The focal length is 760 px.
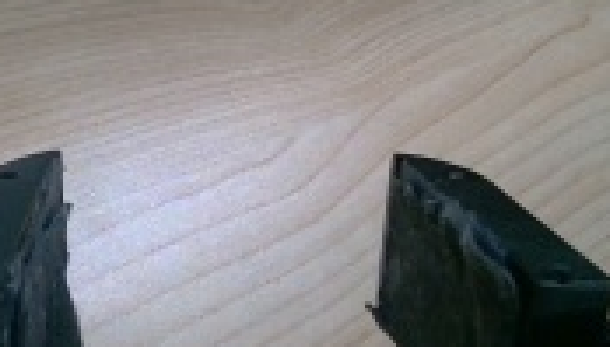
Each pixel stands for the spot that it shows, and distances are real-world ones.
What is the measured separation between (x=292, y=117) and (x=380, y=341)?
61 millimetres

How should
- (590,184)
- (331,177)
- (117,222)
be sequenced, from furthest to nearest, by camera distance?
(590,184) > (331,177) > (117,222)

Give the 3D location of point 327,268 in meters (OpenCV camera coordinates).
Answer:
(0.005, 0.023, 0.186)

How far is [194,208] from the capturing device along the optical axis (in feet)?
0.568

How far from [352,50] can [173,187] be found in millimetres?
80

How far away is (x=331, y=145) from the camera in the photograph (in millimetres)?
206

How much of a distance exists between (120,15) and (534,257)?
0.137 metres

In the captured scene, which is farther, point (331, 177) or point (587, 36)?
point (587, 36)

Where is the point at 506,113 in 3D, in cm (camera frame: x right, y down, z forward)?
(6.0, -1.8, 25.2)

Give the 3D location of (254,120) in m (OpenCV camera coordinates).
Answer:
(-0.013, -0.013, 0.195)

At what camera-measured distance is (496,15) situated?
10.84 inches

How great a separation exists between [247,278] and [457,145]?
88mm

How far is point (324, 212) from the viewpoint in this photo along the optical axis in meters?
0.193

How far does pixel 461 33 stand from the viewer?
0.261m

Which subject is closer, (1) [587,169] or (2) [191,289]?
(2) [191,289]

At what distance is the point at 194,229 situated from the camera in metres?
0.170

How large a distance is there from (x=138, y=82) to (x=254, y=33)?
4.2cm

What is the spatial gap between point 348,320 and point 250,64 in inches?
2.81

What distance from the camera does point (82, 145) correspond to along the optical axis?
165 mm

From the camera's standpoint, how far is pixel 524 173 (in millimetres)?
243

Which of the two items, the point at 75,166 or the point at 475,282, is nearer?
the point at 475,282

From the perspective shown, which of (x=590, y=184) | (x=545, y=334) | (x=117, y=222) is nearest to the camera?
(x=545, y=334)

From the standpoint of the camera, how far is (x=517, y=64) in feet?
0.880
